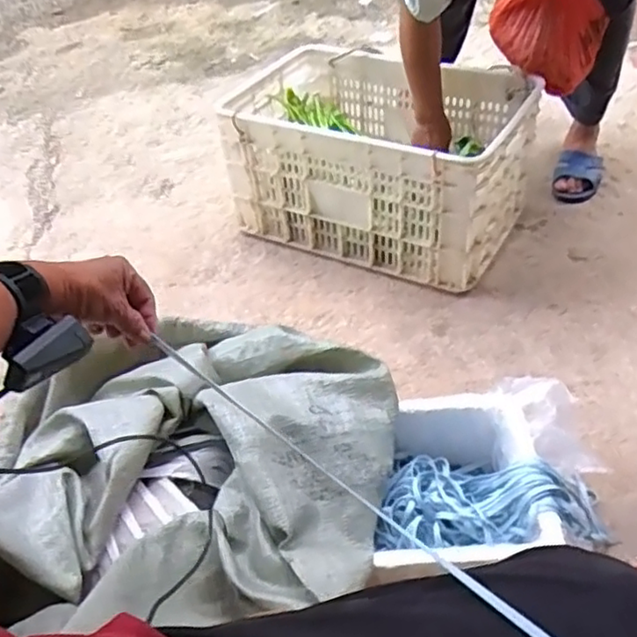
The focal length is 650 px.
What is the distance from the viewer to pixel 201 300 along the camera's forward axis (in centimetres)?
138.9

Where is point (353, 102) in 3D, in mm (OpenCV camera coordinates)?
(85, -521, 1558)

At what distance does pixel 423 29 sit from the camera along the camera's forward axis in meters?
1.26

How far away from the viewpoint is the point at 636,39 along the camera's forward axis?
77.36 inches

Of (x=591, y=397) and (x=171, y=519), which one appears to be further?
(x=591, y=397)

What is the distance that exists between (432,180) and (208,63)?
1.38 metres

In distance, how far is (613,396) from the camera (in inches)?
41.97

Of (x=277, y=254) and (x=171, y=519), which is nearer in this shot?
(x=171, y=519)

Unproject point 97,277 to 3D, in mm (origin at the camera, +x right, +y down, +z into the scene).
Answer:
(-198, -37, 584)

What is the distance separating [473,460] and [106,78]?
6.301ft

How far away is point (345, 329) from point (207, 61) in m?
1.39

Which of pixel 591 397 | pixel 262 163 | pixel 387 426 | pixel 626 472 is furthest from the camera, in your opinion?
pixel 262 163

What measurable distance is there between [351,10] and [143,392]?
6.769 ft

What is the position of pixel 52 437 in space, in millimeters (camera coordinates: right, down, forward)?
(-352, 158, 860)

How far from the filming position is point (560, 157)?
1.52m

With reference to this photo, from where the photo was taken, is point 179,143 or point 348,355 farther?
point 179,143

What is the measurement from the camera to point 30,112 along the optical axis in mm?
2224

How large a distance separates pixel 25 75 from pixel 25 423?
195.1cm

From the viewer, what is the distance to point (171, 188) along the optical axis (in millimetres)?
1789

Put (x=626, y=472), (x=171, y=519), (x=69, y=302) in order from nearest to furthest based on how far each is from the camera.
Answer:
(x=69, y=302) → (x=171, y=519) → (x=626, y=472)

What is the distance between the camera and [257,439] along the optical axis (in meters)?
0.78

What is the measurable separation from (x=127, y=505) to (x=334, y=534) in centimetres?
25.4

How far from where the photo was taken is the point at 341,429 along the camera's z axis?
0.83 meters
